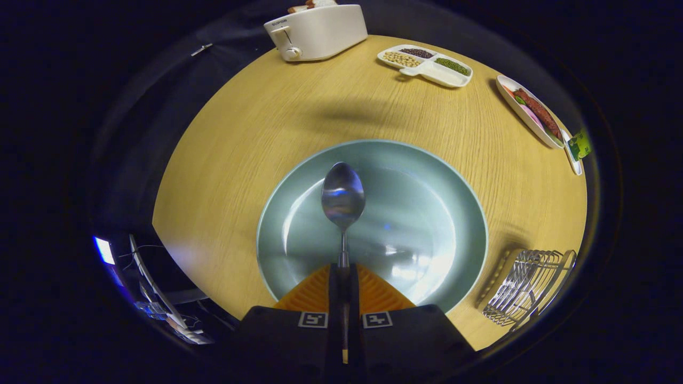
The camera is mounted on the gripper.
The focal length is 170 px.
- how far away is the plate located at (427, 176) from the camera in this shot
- about 149 mm
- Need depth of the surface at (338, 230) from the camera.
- about 157 mm
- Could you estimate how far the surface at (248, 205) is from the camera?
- about 185 mm
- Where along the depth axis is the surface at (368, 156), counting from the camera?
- about 156 mm
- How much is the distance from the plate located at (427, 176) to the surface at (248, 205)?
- about 197 mm
